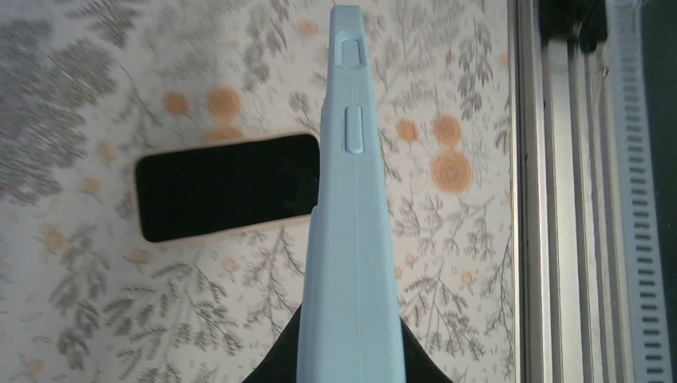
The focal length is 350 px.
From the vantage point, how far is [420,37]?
0.336 m

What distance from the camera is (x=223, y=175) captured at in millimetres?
275

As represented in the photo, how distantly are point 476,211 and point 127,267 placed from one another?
296 millimetres

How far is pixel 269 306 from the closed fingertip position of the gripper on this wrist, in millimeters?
198

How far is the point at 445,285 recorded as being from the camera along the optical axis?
30.0 cm

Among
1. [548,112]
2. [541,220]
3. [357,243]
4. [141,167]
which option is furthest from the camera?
[548,112]

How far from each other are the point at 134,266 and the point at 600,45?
0.494 meters

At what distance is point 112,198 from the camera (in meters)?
0.270

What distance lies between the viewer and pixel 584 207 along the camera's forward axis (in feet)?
1.083

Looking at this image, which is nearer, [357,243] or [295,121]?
[357,243]

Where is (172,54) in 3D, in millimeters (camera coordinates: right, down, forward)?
(-145, -117, 295)

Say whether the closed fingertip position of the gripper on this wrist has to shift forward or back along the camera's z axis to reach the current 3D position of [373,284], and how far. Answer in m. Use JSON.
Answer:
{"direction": "back", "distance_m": 0.036}

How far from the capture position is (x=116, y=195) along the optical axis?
27.1 centimetres

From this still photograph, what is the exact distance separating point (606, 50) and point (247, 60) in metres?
0.370

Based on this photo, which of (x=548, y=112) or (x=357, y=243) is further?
(x=548, y=112)

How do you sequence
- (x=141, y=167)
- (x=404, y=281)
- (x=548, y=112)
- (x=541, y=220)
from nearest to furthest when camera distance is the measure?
(x=141, y=167)
(x=404, y=281)
(x=541, y=220)
(x=548, y=112)

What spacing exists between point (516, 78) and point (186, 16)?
31.9cm

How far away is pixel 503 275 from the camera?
31.0 cm

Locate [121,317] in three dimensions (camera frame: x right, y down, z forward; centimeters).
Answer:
(-16.4, 9.6, 25.7)

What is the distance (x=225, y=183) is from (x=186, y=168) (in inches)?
1.28

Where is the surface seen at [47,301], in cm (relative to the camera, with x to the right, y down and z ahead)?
(-21.5, 8.1, 25.2)

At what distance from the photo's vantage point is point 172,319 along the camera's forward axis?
10.34 inches

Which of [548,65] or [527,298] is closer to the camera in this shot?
[527,298]

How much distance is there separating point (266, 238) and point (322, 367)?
0.238 metres

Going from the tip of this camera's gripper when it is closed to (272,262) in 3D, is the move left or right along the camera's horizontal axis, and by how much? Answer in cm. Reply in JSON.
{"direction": "left", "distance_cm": 5.7}

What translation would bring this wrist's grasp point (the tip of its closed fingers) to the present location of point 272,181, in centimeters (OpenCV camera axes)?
(-5.6, -4.2, 18.5)

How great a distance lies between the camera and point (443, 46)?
0.338m
